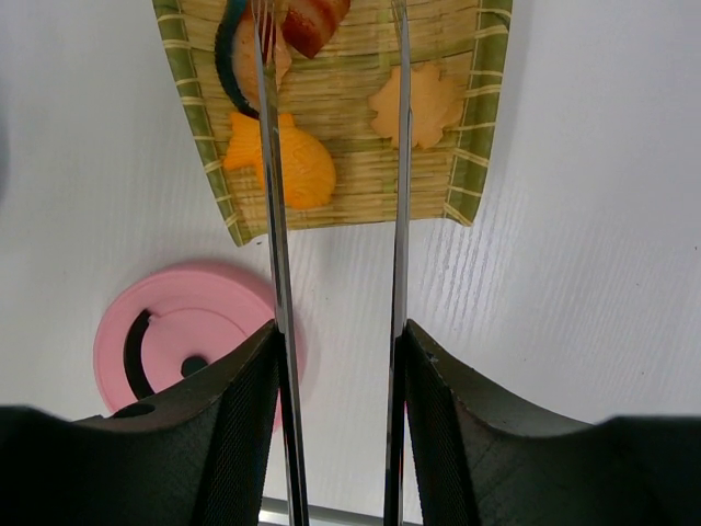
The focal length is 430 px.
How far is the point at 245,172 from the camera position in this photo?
0.718 feet

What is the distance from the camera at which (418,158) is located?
0.719ft

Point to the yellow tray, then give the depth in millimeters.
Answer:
(482,121), 207 millimeters

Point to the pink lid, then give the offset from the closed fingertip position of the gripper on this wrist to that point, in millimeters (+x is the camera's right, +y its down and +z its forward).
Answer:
[181, 334], offset (-95, 20, 102)

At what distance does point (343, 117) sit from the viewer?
0.23 m

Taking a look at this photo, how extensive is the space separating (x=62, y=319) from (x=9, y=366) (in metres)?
0.05

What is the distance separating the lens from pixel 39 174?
0.25 m

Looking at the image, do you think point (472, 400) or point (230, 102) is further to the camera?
point (230, 102)

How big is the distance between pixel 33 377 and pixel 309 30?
0.27 m

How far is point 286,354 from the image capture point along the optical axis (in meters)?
0.14

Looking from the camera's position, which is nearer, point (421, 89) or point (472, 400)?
point (472, 400)

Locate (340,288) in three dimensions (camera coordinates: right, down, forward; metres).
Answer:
(-0.006, 0.013, 0.260)

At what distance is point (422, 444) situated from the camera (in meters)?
0.10

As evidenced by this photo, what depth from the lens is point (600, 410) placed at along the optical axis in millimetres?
274

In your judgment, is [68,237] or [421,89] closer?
[421,89]

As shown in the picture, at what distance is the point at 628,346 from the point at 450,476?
246mm

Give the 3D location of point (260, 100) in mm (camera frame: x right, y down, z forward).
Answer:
(-45, -82, 212)

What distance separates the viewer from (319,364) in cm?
27.0

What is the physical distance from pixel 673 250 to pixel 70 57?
361mm
